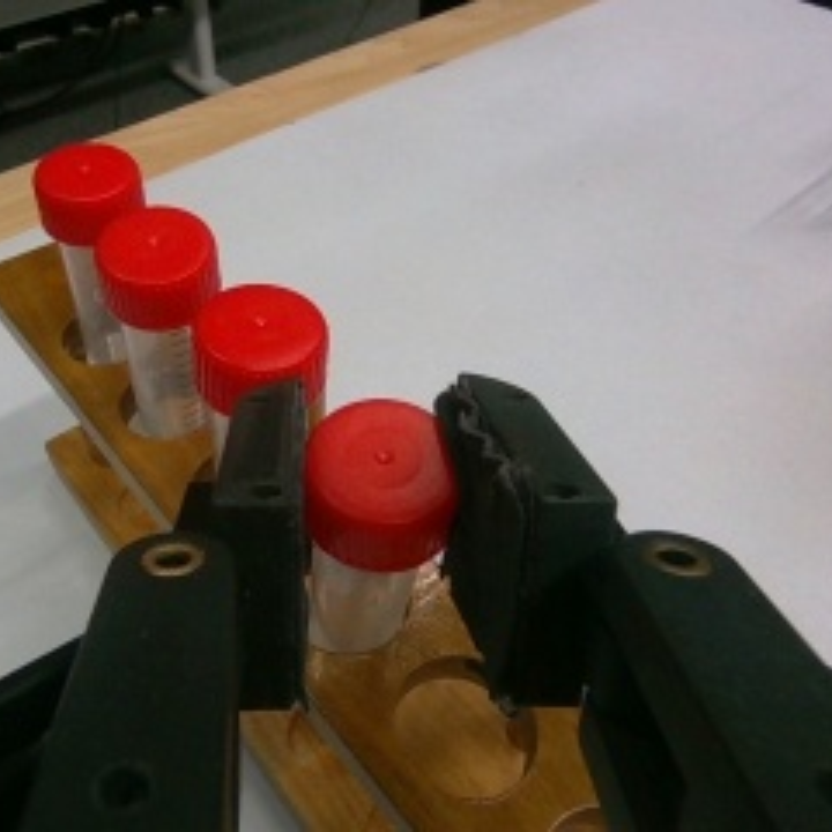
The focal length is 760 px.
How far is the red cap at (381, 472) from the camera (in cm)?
9.4
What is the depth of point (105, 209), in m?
0.143
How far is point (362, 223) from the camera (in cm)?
36.5
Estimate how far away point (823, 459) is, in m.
0.263
